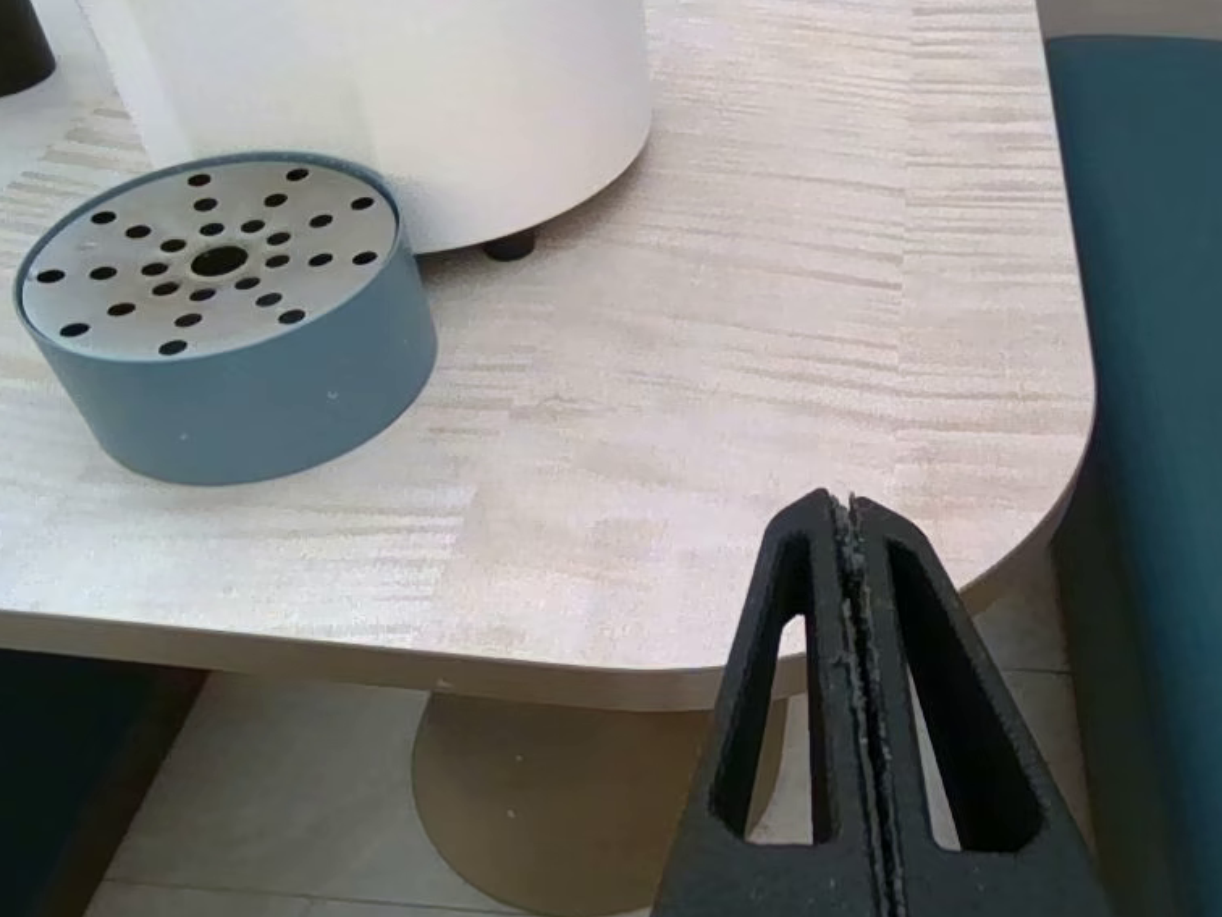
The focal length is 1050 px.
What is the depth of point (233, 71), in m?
0.35
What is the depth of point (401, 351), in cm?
34.8
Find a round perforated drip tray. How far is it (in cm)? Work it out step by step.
Pixel: (212, 254)
Edge pixels: (23, 281), (396, 235)
Span in the image = sqrt((396 - 23)^2 + (281 - 235)^2) = 376 px
Actual span: about 11.7 cm
Depth = focal length * actual span / span in the image = 1050 * 11.7 / 376 = 32.7 cm
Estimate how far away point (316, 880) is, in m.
1.09
